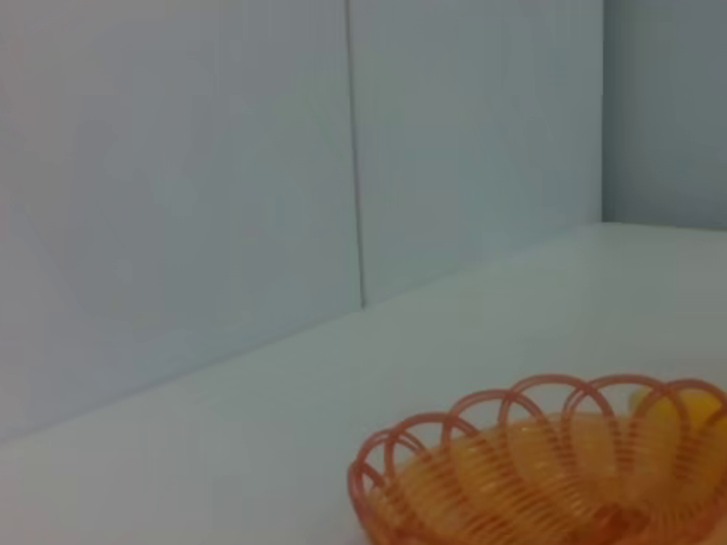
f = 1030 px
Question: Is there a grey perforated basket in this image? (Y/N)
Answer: N

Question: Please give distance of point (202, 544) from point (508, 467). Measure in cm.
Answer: Roughly 12.8 cm

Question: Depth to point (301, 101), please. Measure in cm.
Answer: Roughly 65.1 cm

